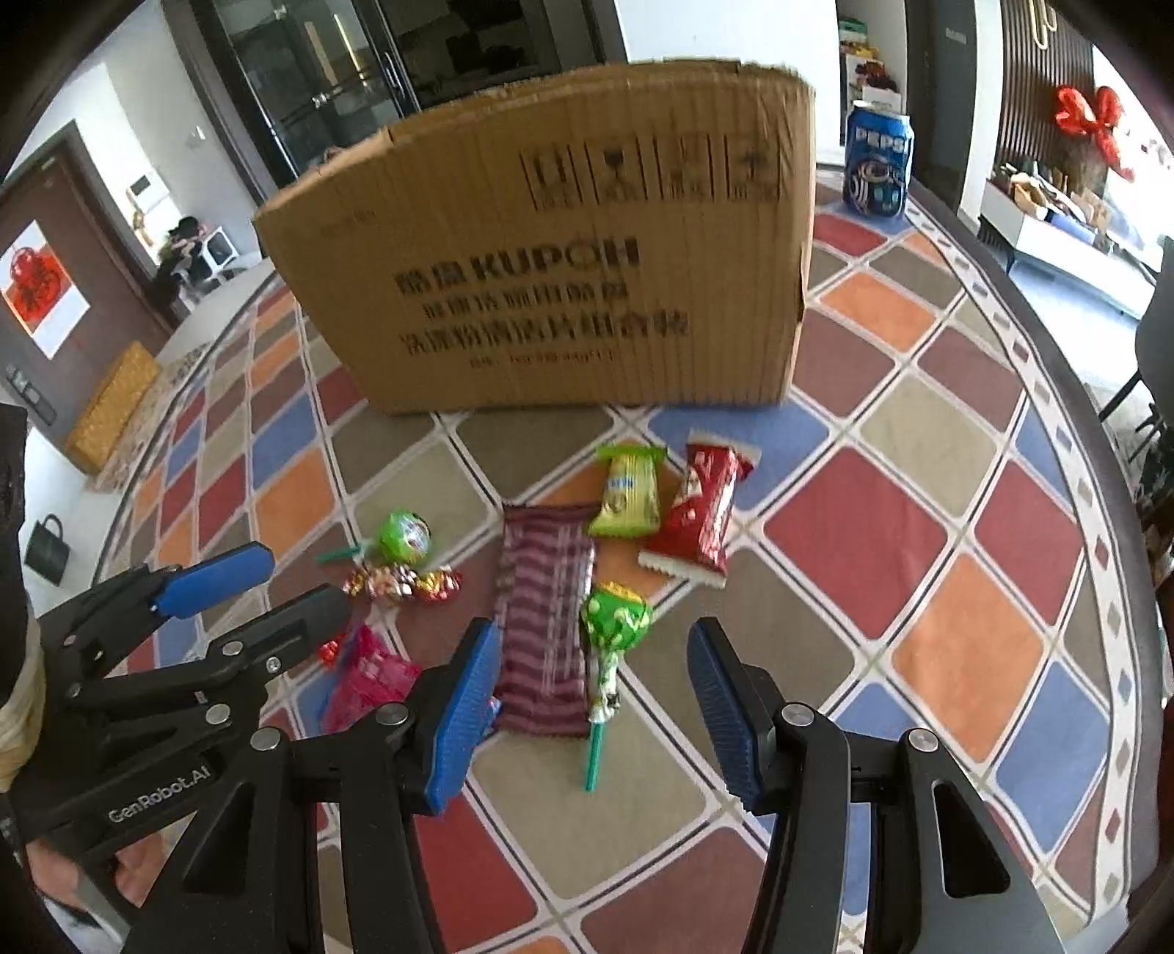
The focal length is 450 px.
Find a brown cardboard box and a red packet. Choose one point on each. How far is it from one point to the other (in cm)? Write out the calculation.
Brown cardboard box: at (557, 257), depth ≈ 14.7 cm
Red packet: at (700, 514), depth ≈ 16.7 cm
Offset across the image ≈ 10.7 cm
Depth offset = 16.7 - 14.7 = 2.0 cm
Total distance = √(offset across the image² + depth offset²) = √(10.7² + 2.0²) = 10.9 cm
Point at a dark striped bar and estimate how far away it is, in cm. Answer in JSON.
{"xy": [543, 616], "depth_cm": 16.9}
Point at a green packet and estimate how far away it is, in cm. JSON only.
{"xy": [628, 492], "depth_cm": 18.3}
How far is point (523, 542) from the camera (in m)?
0.187
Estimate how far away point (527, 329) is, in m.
0.182
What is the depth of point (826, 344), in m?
0.223
